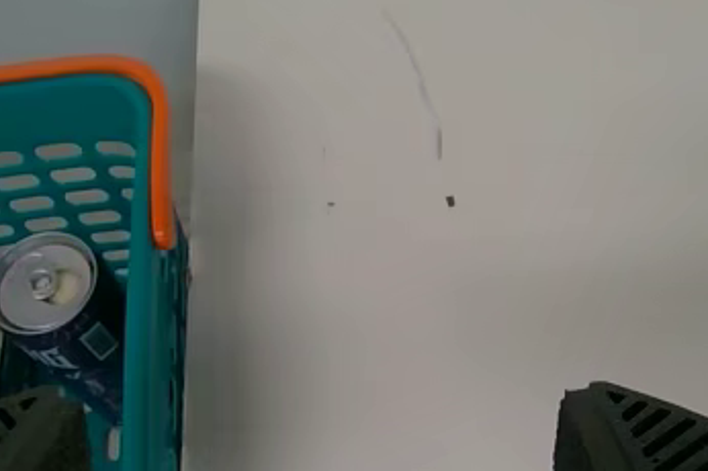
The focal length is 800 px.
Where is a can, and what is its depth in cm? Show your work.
Position in the image: (60, 308)
Opposite edges: (37, 361), (116, 281)
Apparent size = √((116 - 37)² + (361 - 281)²) = 112 px
Actual size ≈ 5.2 cm
Depth = focal length × actual size / apparent size = 800 × 5.2 / 112 = 37.1 cm
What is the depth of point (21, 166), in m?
0.438
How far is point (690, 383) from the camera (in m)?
0.337
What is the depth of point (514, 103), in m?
0.407
